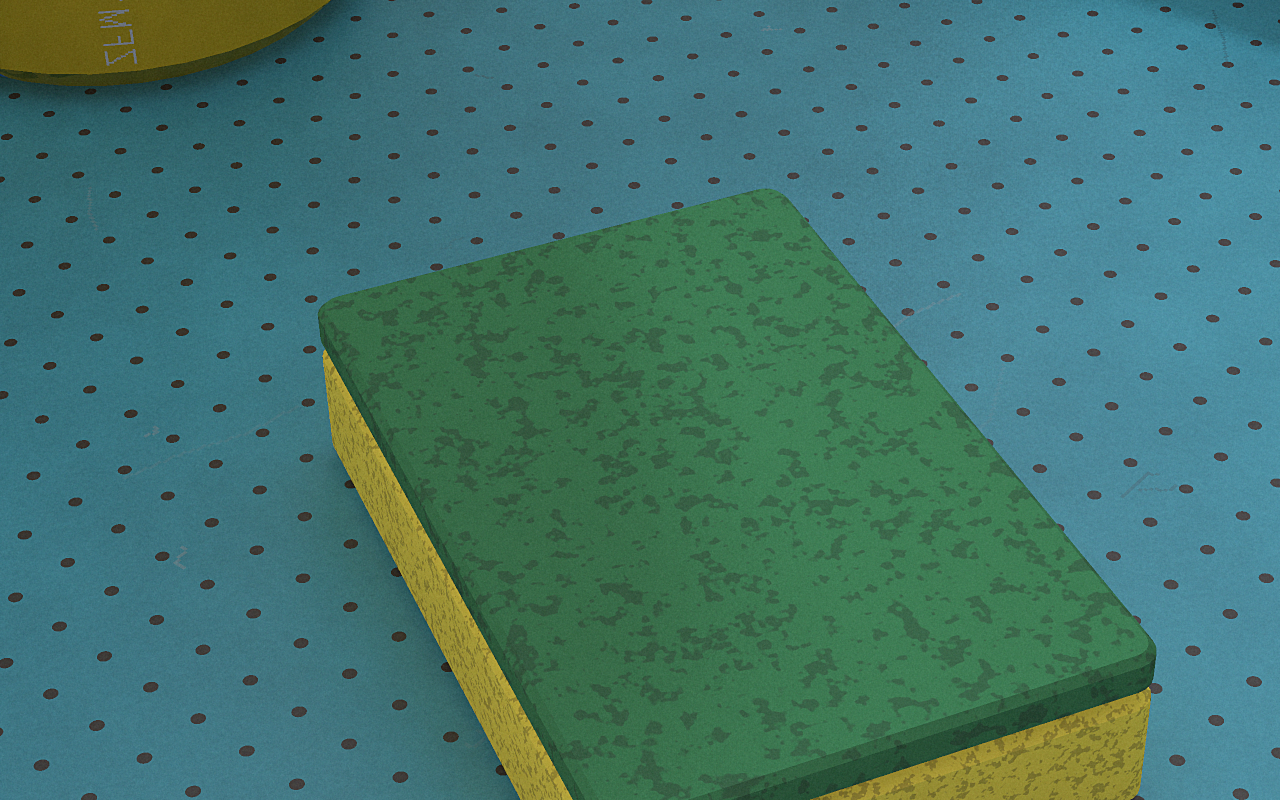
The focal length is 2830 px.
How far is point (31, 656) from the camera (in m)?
0.361
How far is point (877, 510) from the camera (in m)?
0.341
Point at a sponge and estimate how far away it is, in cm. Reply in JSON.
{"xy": [723, 529], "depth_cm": 33.9}
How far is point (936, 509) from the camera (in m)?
0.341
